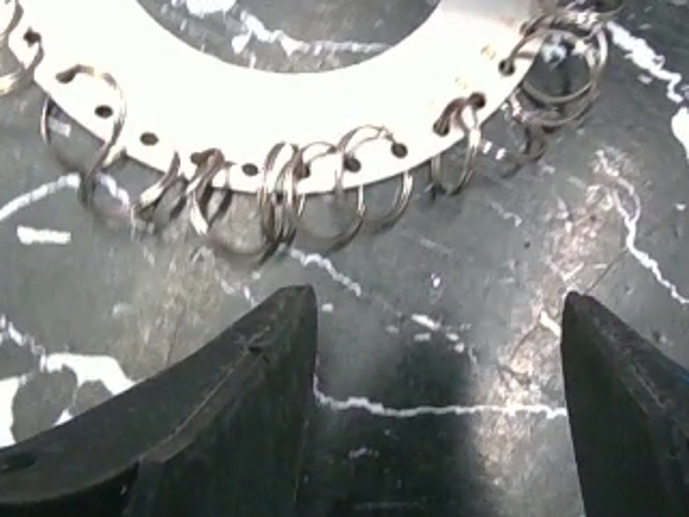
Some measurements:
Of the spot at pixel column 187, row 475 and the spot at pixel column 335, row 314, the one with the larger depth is the spot at pixel column 335, row 314.
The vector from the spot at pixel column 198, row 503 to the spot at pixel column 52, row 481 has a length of 17 mm.
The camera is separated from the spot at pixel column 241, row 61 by 198 mm.
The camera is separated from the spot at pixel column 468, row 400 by 190 mm.
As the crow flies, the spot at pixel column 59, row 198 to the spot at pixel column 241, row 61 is 50 mm.
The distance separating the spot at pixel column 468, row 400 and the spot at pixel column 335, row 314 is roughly 36 mm.
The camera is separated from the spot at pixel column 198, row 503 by 83 mm.
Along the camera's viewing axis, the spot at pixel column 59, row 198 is 191 mm out.
